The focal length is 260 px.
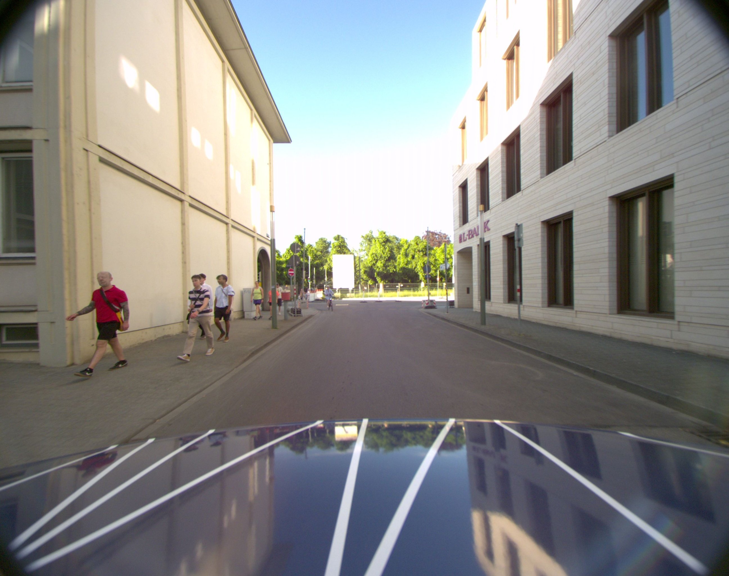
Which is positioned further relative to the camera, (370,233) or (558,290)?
(370,233)

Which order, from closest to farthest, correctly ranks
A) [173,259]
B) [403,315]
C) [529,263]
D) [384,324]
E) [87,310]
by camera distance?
[87,310], [173,259], [529,263], [384,324], [403,315]

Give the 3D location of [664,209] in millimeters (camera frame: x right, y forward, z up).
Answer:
(6762, 5807, 1834)

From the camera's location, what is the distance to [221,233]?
33.6ft

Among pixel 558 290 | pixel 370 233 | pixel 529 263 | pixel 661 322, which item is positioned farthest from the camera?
pixel 370 233

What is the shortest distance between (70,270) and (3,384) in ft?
6.78

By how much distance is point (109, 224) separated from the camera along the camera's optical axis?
5591 mm

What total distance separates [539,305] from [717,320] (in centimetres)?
454

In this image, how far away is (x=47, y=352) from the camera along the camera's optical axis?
4642 millimetres

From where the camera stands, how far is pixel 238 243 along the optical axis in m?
11.7

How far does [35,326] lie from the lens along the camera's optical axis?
15.2 feet

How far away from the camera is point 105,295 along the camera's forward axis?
452cm

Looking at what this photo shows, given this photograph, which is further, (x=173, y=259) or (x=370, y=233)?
(x=370, y=233)

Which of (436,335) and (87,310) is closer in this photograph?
(87,310)

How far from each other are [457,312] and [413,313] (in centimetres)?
271

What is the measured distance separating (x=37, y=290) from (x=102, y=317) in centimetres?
139

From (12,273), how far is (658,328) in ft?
43.2

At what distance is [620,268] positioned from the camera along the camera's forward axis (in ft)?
21.2

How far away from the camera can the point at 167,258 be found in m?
7.33

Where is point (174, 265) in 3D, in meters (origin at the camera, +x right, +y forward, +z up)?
(-5.67, 7.56, 0.75)

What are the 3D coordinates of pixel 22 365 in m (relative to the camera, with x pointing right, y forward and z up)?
(-6.31, 4.71, -1.36)

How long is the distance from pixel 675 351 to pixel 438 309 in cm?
1386

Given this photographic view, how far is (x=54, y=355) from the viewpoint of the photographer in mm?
4642
